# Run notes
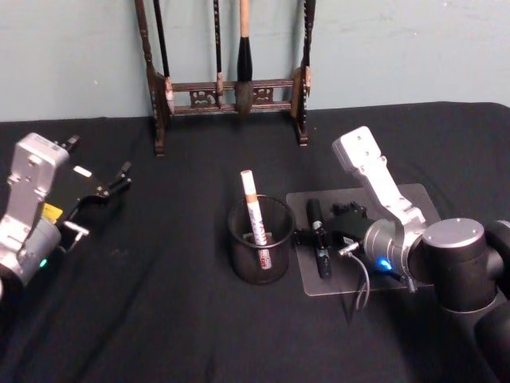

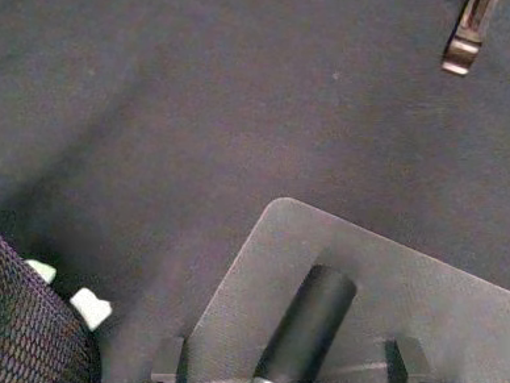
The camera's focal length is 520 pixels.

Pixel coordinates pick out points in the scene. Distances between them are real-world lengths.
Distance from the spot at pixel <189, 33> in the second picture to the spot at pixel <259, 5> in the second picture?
45 millimeters.
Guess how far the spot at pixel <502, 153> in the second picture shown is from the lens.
237 millimeters.
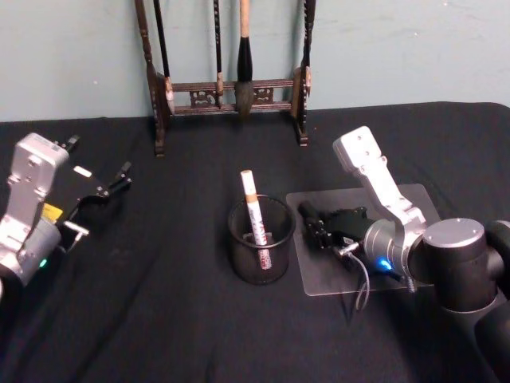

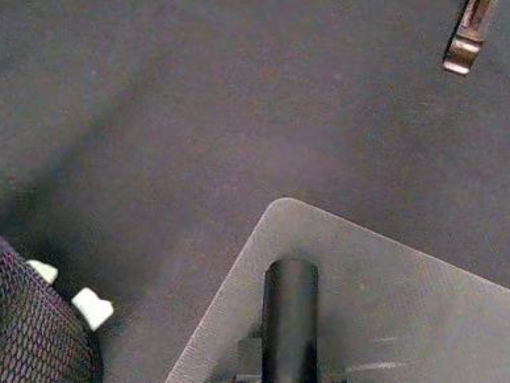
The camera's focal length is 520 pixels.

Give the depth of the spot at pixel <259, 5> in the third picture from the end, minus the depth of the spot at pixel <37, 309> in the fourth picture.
158 millimeters.
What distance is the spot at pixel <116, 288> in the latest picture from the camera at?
200 millimeters.
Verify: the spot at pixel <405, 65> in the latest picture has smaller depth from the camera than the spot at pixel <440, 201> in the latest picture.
No.
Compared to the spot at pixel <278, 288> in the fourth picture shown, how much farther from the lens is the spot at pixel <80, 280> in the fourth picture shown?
33 millimeters.
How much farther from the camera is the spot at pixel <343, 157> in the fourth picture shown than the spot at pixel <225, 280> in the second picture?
35 millimeters.
